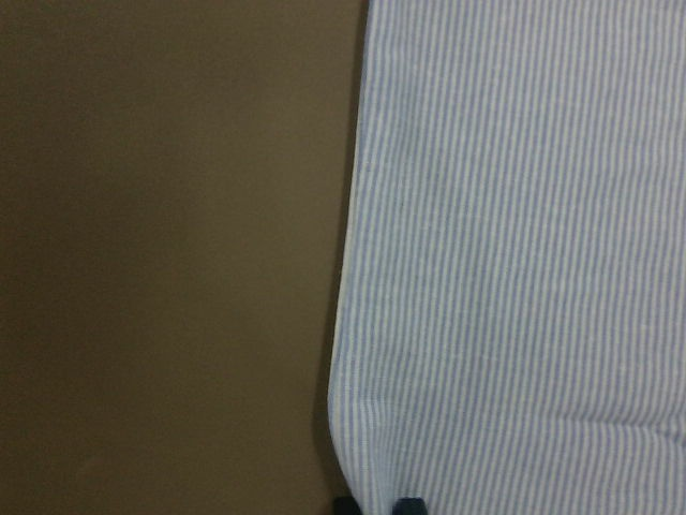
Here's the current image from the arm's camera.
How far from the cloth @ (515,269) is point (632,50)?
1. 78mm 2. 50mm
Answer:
1.
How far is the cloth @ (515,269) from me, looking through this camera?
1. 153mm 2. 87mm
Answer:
1.
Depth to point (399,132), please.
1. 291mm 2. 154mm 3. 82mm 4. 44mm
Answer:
2.
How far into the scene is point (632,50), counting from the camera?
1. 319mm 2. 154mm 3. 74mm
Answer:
2.
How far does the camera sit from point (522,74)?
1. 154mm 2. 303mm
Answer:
1.
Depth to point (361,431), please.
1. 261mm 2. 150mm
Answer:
2.
